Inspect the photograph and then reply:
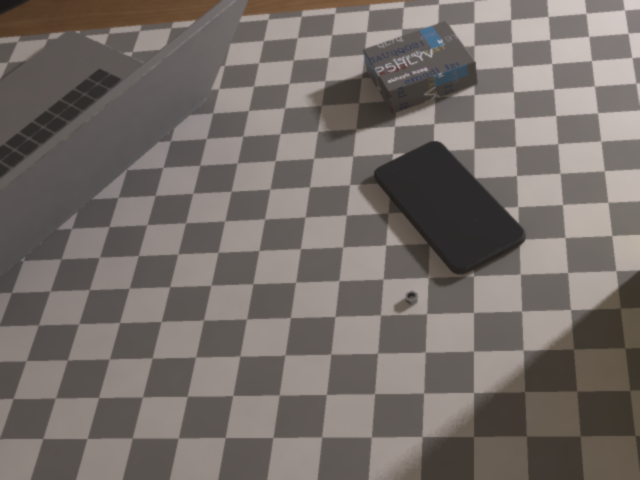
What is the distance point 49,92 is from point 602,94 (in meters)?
0.560

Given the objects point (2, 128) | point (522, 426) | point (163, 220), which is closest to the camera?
point (522, 426)

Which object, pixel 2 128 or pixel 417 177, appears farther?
pixel 2 128

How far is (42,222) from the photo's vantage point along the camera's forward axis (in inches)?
35.27

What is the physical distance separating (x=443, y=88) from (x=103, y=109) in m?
0.344

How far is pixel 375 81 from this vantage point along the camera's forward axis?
99.6 cm

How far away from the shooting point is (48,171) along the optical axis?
789 mm

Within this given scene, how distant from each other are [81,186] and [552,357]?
0.432m

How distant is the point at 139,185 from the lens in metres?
0.971

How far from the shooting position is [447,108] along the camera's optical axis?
96.5 cm

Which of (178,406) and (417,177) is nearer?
(178,406)

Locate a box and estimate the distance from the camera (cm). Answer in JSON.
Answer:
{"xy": [420, 67], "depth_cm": 96.8}

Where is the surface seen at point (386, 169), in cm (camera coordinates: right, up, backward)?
(5.9, 6.3, -91.4)

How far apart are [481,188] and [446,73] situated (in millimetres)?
139

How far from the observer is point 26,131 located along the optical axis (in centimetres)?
103.6

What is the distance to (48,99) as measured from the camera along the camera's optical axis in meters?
1.066

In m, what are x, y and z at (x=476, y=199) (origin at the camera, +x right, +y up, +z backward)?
(0.133, 0.034, -0.871)

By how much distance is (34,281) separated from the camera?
2.991 feet
